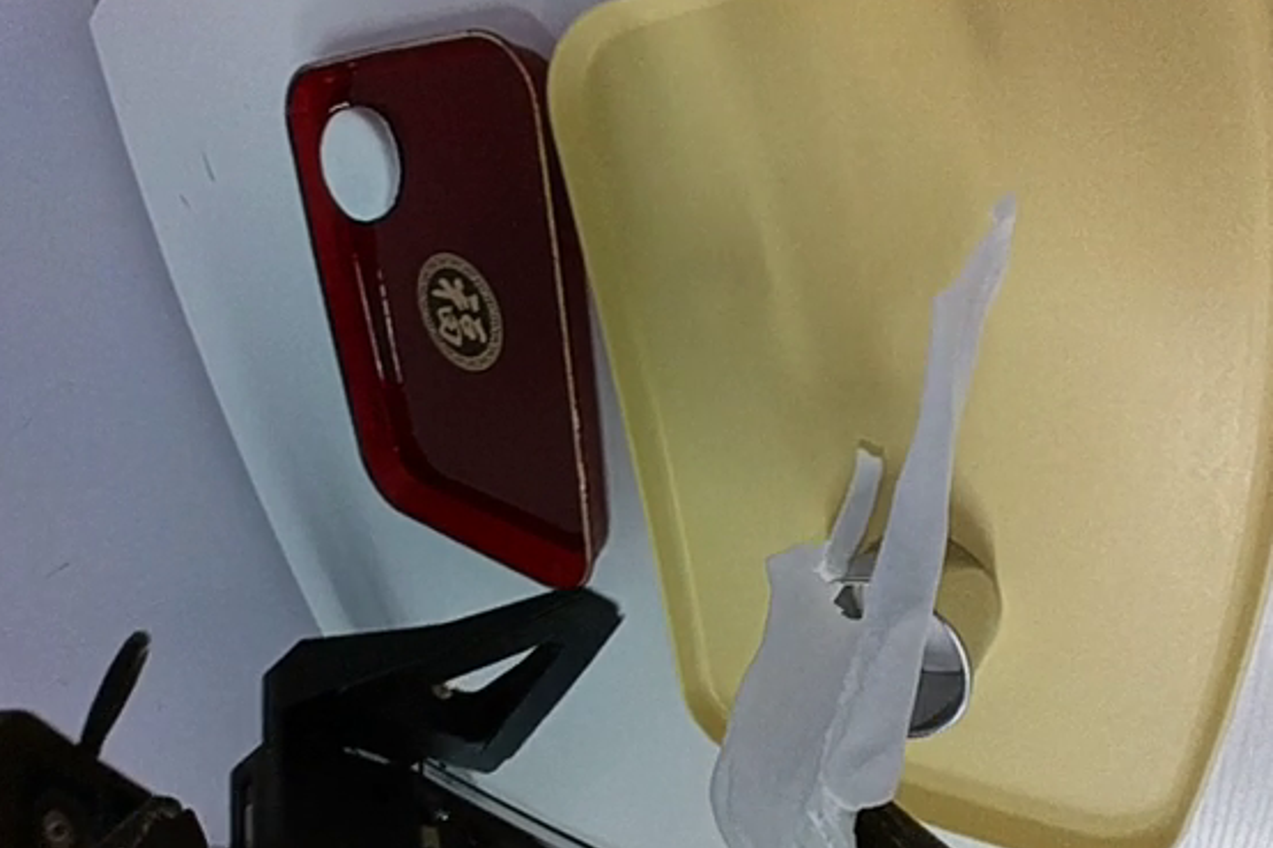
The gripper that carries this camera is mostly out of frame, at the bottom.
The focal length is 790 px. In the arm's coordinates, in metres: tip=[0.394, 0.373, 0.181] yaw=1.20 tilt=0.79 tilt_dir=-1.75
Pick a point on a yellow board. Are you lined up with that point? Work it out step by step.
Yellow board: at (796, 127)
Spot straight below the gripper: (973, 371)
Offset right in the image ≈ -0.066 m
Offset up in the image ≈ 0.055 m
Image right, in the arm's axes = (cos(yaw), sin(yaw)) = (cos(1.20), sin(1.20)) = (0.362, 0.932)
Image up, in the arm's axes = (-sin(yaw), cos(yaw)) = (-0.932, 0.362)
Move = offset right × image right + offset up × image up = -0.066 × (0.362, 0.932) + 0.055 × (-0.932, 0.362) = (-0.075, -0.042) m
New position = tip + move = (0.394, 0.373) + (-0.075, -0.042) = (0.319, 0.331) m
Distance to move = √((-0.075)² + (-0.042)²) = 0.086 m
Lined up (within 0.02 m)? 0.086 ≥ 0.02, so no
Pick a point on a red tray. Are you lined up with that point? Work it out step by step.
Red tray: at (453, 295)
Spot straight below the gripper: (973, 371)
Offset right in the image ≈ -0.220 m
Offset up in the image ≈ -0.046 m (measured in the arm's xy plane; from this camera angle, the point appears above the landing spot)
Image right, in the arm's axes = (cos(yaw), sin(yaw)) = (cos(1.20), sin(1.20)) = (0.362, 0.932)
Image up, in the arm's axes = (-sin(yaw), cos(yaw)) = (-0.932, 0.362)
Move = offset right × image right + offset up × image up = -0.220 × (0.362, 0.932) + (-0.046) × (-0.932, 0.362) = (-0.037, -0.222) m
New position = tip + move = (0.394, 0.373) + (-0.037, -0.222) = (0.357, 0.151) m
Distance to move = √((-0.037)² + (-0.222)²) = 0.225 m
Lined up (within 0.02 m)? 0.225 ≥ 0.02, so no
